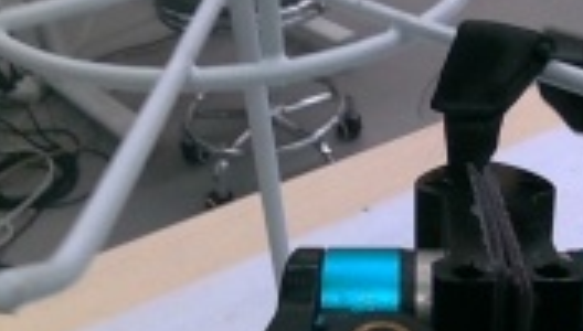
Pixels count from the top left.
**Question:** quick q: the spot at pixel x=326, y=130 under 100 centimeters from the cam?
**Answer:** No

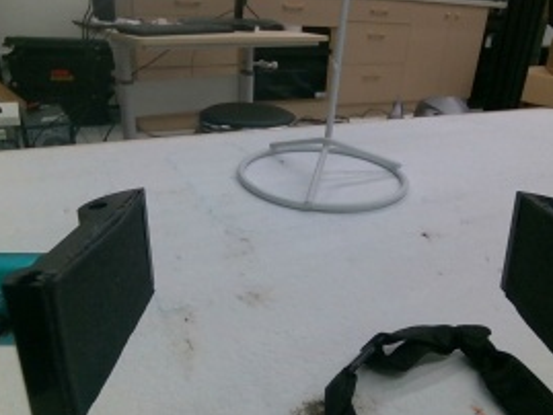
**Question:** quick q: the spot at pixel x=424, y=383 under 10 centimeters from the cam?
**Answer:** No

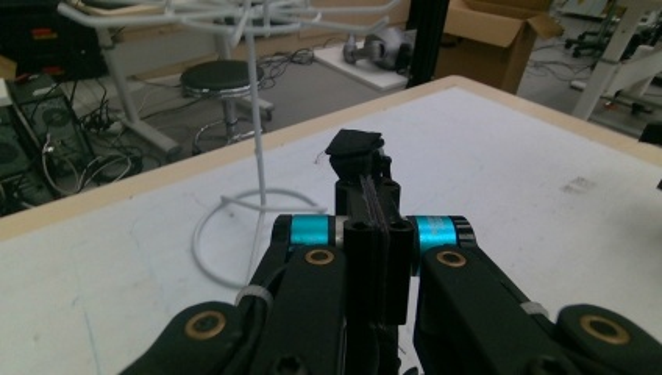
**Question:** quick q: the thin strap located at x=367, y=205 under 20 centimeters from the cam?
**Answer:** Yes

